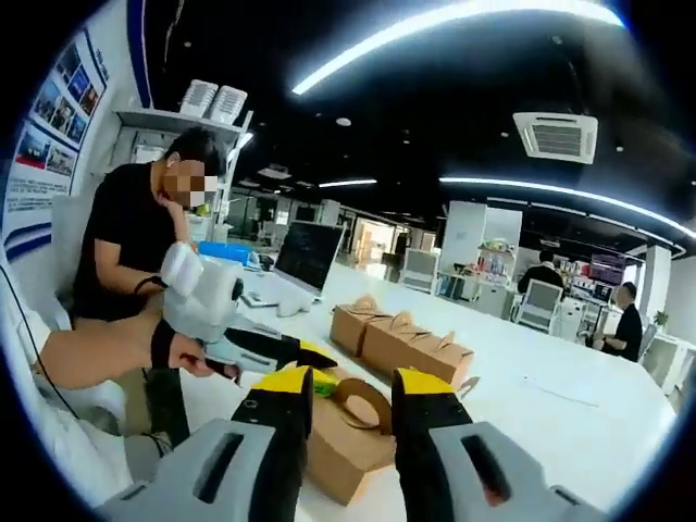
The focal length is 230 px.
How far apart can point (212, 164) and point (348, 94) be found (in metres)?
2.40

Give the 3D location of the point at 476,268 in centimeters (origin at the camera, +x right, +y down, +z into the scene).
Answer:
(208.1, 9.2, 342.7)

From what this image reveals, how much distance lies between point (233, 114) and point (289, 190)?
3.94m

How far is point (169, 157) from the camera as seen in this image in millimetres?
511

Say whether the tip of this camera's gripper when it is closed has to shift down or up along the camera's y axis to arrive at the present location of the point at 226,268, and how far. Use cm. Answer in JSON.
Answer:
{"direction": "up", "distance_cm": 5.1}

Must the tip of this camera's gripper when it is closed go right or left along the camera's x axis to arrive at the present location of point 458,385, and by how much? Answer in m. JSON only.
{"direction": "right", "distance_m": 0.174}

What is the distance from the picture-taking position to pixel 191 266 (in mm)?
152

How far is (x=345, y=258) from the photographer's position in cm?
539.4

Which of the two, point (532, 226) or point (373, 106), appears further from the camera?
point (532, 226)

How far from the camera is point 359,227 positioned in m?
5.40

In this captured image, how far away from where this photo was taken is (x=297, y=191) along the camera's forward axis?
5.56m

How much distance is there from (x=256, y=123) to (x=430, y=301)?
3.90 metres

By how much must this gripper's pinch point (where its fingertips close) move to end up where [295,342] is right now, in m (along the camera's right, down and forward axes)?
(-0.075, 0.034, 0.115)

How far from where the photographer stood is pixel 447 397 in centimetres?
7.4

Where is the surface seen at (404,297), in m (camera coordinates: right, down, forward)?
(0.251, 0.169, 1.082)

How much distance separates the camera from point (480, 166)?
313.5cm

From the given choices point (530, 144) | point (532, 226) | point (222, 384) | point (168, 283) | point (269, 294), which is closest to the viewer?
point (168, 283)

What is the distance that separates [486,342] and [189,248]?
2.558 ft

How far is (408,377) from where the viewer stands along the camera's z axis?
0.10 meters

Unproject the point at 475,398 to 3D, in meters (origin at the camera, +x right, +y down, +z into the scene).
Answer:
(0.228, 0.251, 0.322)

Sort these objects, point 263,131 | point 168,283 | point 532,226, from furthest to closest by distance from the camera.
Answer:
point 532,226 > point 263,131 > point 168,283

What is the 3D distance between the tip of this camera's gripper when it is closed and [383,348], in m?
0.29

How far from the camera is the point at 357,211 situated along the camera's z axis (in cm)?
548.8

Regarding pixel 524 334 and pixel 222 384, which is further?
pixel 524 334

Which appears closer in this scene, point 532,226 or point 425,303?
point 425,303

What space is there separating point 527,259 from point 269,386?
6112 mm

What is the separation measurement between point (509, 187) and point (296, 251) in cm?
455.6
